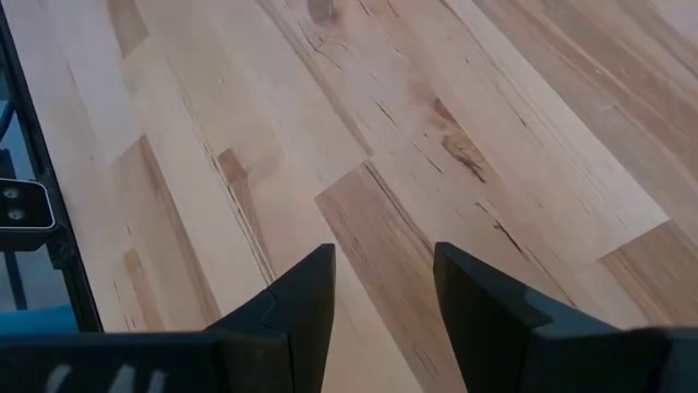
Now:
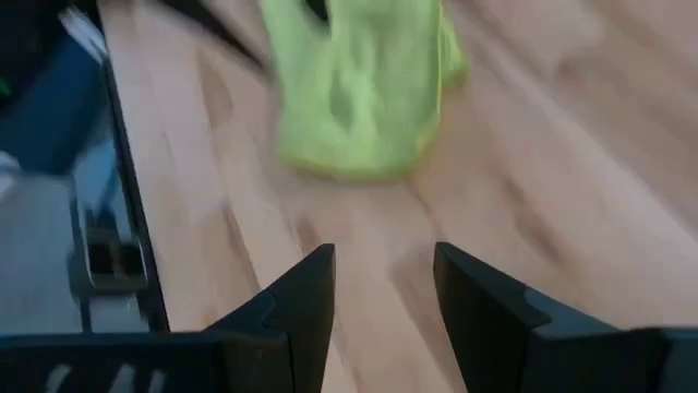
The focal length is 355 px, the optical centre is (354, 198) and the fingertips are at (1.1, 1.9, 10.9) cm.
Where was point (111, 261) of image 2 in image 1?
[8, 204]
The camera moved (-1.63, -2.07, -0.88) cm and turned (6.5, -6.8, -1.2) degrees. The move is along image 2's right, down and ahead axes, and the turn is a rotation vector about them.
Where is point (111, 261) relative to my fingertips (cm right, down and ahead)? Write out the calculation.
Match in image 1: (8, 204)
Lens distortion: small
Without the rotation = (8, 204) rotated by (-6.5, 6.8, 1.2) degrees = (80, 236)
Parallax in x = 80 − 111 = -31 px
Pixels from centre = 80 − 354 = -274 px
Depth = (focal length × move right − pixels from centre × move ahead) ÷ parallax = (355 × (-1.63) − (-274) × (-0.88)) ÷ (-31) = (-578.65 − 241.12) ÷ (-31) = -819.77 ÷ (-31) = 26.4 cm
Right of the camera ≈ -18.3 cm
Down from the camera ≈ 4.8 cm
From the fingertips = (right, down, depth) − fingertips = (-18.3, 4.8, 26.4) − (1.1, 1.9, 10.9) = (-19.4, 2.9, 15.5) cm
Between the fingers? no
